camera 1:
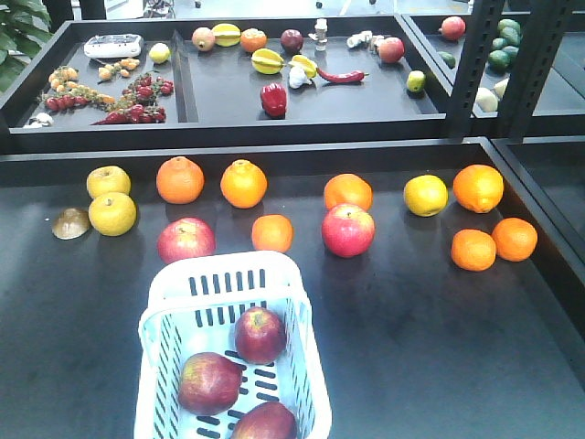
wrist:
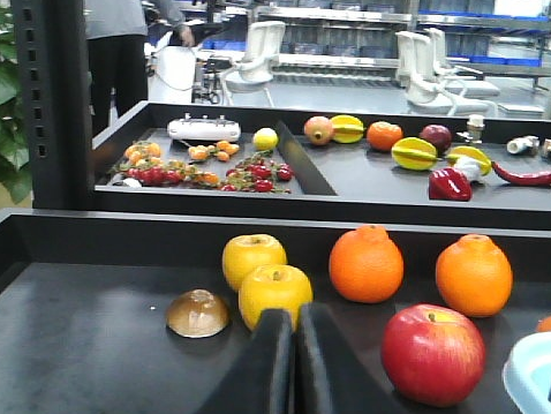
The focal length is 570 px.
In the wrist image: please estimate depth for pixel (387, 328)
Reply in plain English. 545 mm or so.
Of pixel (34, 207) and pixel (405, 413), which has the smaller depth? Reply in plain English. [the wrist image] That's pixel (405, 413).
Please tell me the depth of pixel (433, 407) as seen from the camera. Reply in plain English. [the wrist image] Looks like 531 mm.
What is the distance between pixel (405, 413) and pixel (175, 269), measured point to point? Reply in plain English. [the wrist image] Straight line: 708 mm.
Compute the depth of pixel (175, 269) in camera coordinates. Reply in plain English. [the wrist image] Around 768 mm.
